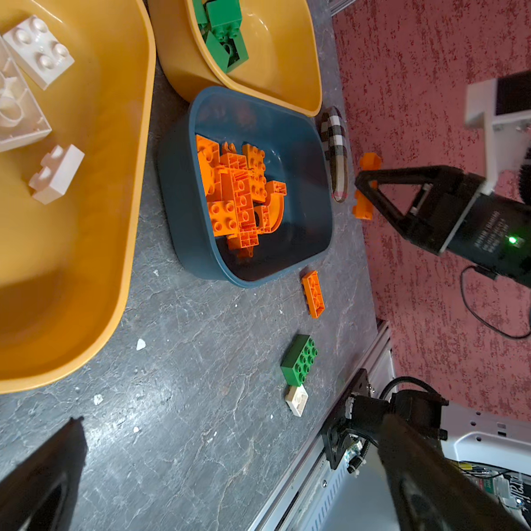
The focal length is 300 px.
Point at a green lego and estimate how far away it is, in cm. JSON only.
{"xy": [296, 363], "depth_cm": 39.9}
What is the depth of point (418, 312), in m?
0.726
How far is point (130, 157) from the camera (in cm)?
19.3
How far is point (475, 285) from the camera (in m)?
0.644
